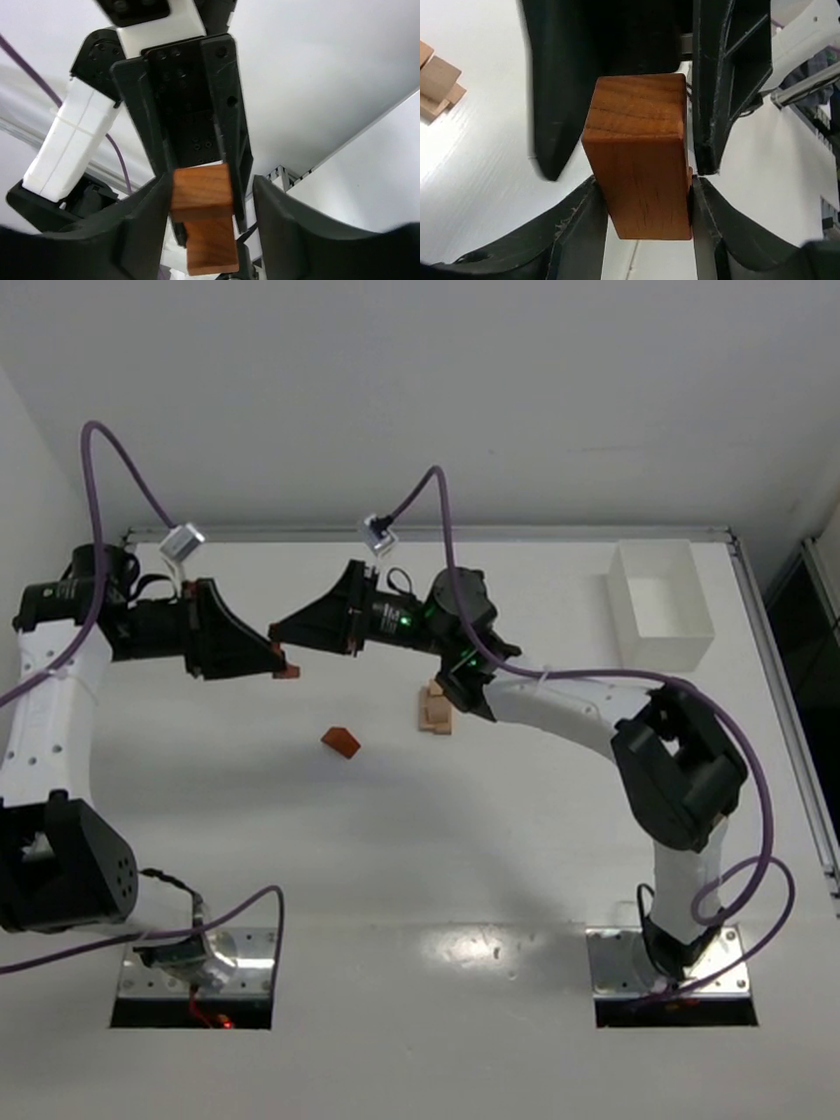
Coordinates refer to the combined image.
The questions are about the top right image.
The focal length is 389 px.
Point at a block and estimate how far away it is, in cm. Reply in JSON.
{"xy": [638, 154], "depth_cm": 11.6}
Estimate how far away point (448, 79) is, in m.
0.40
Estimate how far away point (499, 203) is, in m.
0.43
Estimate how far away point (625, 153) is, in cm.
11.6
